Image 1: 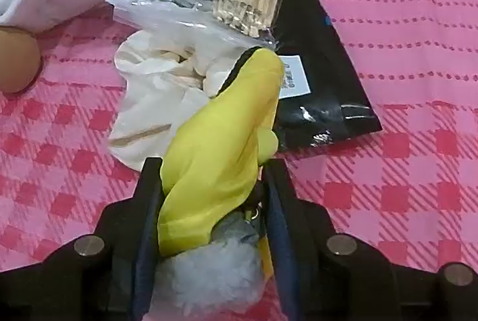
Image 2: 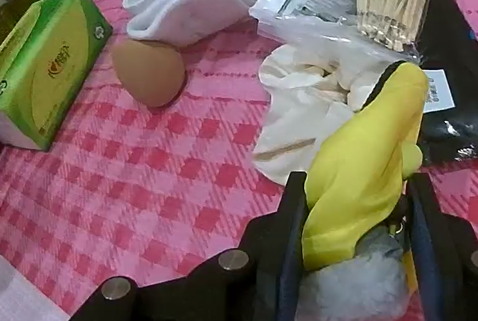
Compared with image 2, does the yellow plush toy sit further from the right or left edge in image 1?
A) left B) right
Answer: B
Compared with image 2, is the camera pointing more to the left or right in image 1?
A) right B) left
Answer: A
